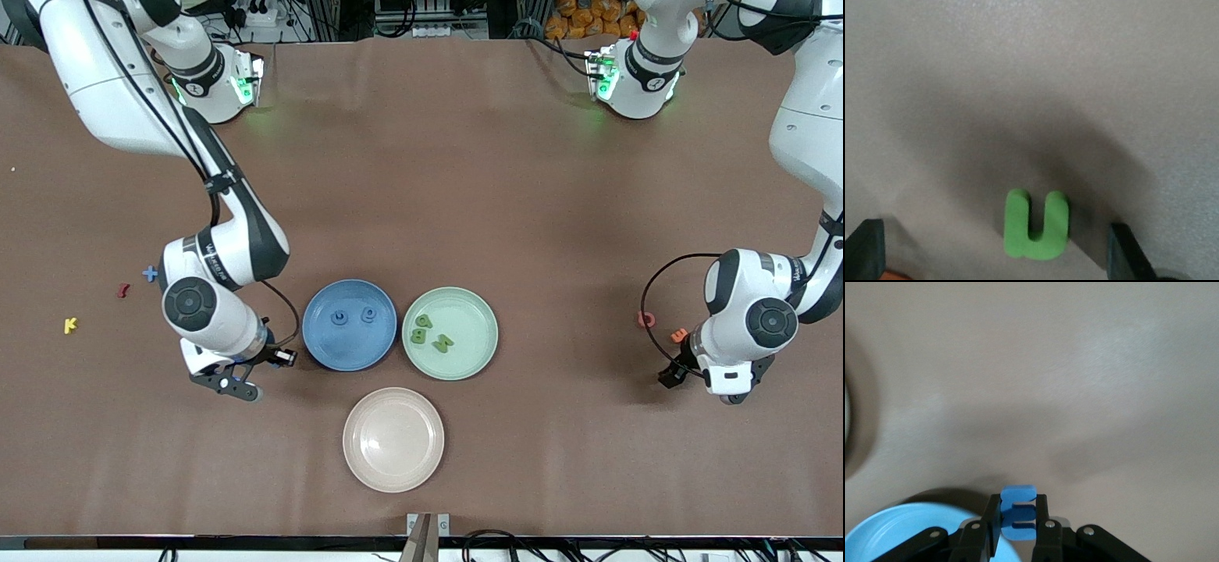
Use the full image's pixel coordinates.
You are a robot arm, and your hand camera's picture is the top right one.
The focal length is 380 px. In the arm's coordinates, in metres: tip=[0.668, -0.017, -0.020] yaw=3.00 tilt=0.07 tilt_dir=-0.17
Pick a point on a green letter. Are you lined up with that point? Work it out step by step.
Green letter: at (1037, 248)
Where the gripper would land: (996, 240)
Error right in the image ≈ 0.019 m
Error up in the image ≈ 0.008 m (as if seen from straight overhead; perspective puts the point's pixel below the landing spot)
Image right, in the arm's axes = (cos(yaw), sin(yaw)) = (cos(3.00), sin(3.00)) = (-0.990, 0.141)
Image up, in the arm's axes = (-sin(yaw), cos(yaw)) = (-0.141, -0.990)
Move = error right × image right + error up × image up = 0.019 × (-0.990, 0.141) + 0.008 × (-0.141, -0.990) = (-0.020, -0.005) m
Target = tip + move = (0.668, -0.017) + (-0.020, -0.005) = (0.648, -0.022) m
Distance to move = √((-0.020)² + (-0.005)²) = 0.021 m
Lined up (within 0.02 m)? 0.021 ≥ 0.02, so no
